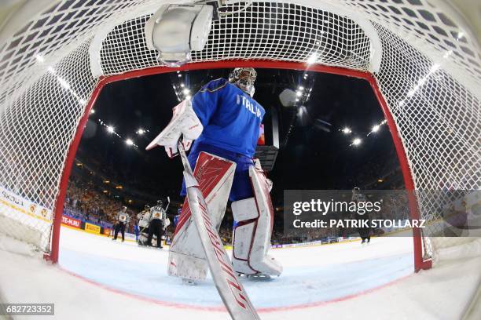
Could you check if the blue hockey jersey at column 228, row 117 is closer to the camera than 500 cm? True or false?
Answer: true
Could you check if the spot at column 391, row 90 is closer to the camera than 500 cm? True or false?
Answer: true
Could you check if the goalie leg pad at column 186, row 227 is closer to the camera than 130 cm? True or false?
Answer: false
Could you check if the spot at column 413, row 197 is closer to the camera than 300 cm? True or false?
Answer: true
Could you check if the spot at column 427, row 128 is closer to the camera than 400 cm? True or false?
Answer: true
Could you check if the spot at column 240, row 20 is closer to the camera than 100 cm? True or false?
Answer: false
